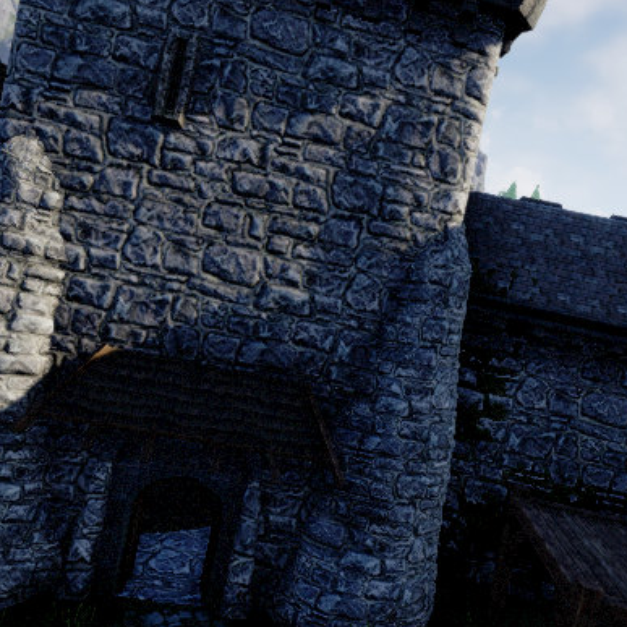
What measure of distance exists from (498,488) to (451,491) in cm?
124

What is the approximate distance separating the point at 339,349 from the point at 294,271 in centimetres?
196

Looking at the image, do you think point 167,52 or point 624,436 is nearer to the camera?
point 167,52

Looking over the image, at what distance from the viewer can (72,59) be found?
10.5 m

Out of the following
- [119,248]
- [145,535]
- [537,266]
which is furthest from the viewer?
[145,535]

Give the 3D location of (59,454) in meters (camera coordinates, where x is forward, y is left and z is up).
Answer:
(11.31, 5.25, -2.91)

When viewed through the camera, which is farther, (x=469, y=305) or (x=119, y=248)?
(x=469, y=305)

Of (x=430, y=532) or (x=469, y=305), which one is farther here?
(x=469, y=305)

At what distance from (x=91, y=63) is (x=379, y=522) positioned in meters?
11.1

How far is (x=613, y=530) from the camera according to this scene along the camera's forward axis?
36.6 ft

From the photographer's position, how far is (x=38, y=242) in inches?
419

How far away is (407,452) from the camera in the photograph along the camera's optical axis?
35.7ft

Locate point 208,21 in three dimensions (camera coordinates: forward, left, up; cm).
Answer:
(1057, 212, 596)

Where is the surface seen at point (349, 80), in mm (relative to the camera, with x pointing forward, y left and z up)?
(10803, -779, 4955)

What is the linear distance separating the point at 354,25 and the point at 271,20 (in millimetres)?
1723

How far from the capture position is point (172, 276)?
11049 millimetres

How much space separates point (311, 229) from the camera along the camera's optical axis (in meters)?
11.1

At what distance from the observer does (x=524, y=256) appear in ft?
41.3

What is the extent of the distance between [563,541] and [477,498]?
11.7 feet

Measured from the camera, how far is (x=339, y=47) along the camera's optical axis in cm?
1073

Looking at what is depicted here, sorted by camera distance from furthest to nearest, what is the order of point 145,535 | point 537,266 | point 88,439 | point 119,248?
point 145,535, point 537,266, point 119,248, point 88,439

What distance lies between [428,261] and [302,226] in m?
2.86

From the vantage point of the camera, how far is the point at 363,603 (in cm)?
1078
